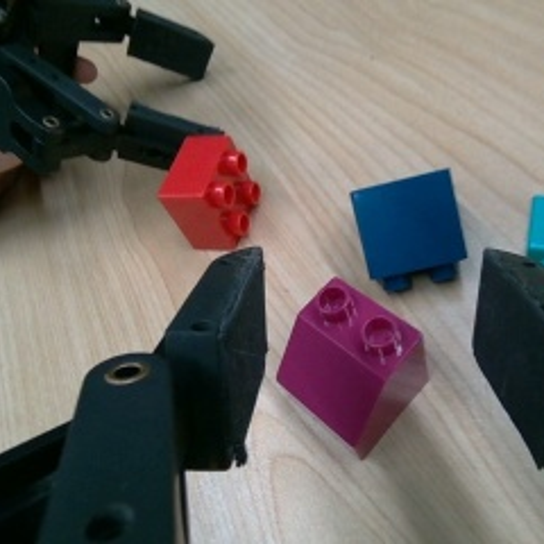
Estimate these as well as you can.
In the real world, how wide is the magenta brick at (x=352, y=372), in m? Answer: 0.038m wide.
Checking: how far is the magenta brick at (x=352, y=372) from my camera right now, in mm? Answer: It's about 126mm away.
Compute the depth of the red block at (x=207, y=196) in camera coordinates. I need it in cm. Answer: About 17.1cm from the camera.
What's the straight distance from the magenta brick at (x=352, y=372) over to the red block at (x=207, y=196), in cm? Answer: That's roughly 8.4cm.
